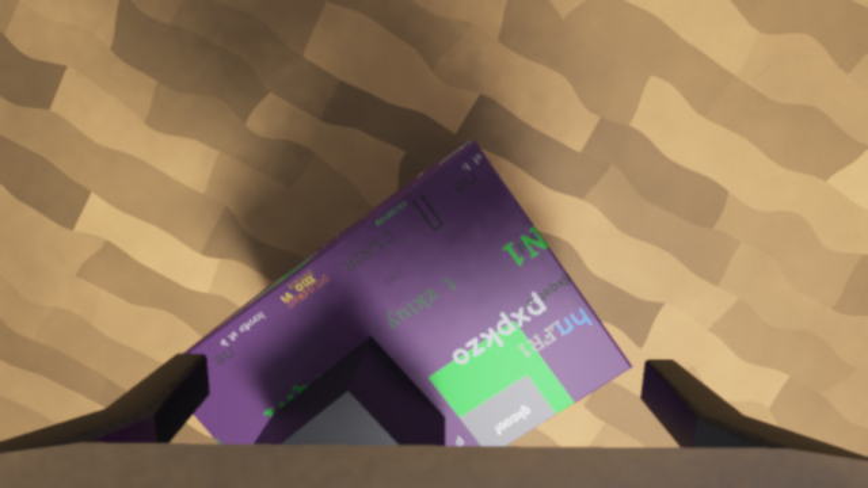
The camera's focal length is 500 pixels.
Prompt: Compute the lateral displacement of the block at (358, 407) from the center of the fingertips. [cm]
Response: Roughly 1.5 centimeters to the left for the block at (358, 407).

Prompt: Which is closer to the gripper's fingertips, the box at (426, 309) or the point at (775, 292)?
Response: the box at (426, 309)

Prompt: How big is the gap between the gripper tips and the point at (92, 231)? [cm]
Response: About 19.6 centimeters straight-line.

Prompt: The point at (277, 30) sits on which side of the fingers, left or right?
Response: Left, no doubt.

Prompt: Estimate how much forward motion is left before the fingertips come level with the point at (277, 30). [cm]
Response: 12.3 centimeters along the approach axis.

